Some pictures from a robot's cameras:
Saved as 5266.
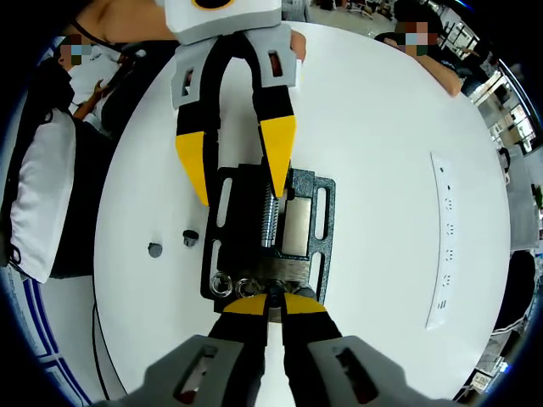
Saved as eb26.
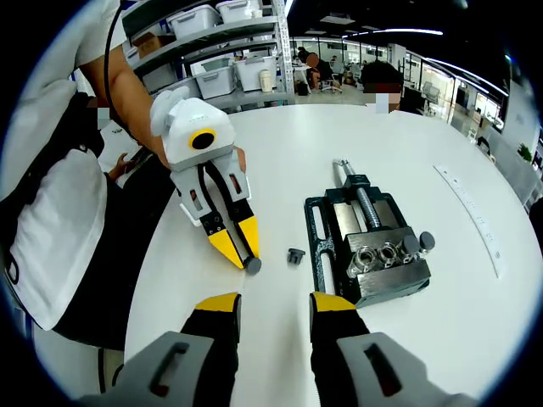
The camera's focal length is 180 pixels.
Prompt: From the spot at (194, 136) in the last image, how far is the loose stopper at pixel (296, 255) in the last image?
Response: Around 15.3 centimetres.

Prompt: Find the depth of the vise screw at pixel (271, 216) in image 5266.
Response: About 15.8 centimetres from the camera.

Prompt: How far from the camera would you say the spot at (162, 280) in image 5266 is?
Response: I'd say 18.0 centimetres.

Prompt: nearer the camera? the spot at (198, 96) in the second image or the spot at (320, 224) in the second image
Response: The spot at (320, 224) in the second image, by the look of it.

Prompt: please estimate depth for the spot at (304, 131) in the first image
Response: It's roughly 21.5 centimetres from the lens.

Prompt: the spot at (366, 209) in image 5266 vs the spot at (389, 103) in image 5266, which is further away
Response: The spot at (389, 103) in image 5266 is further away.

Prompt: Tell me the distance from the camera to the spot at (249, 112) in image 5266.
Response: It's 22.2 centimetres away.

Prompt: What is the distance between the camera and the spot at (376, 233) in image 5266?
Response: That's 18.8 centimetres.

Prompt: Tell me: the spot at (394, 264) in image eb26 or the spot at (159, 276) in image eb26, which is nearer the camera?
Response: The spot at (394, 264) in image eb26.

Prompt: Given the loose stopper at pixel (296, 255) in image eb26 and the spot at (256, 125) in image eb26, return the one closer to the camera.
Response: The loose stopper at pixel (296, 255) in image eb26 is nearer.

